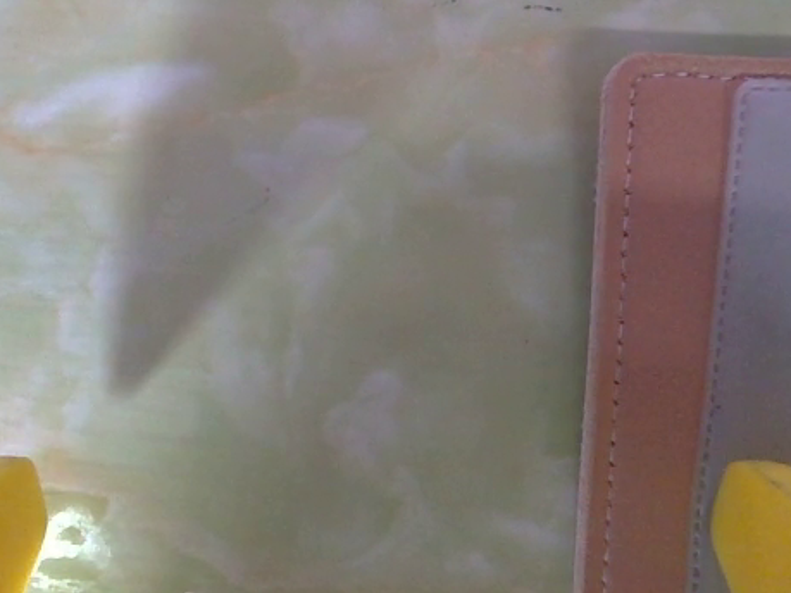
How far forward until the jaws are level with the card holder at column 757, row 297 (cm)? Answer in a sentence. In the gripper's forward direction, the gap from the tips to the card holder at column 757, row 297 measures 1.5 centimeters.
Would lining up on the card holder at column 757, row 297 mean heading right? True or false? True
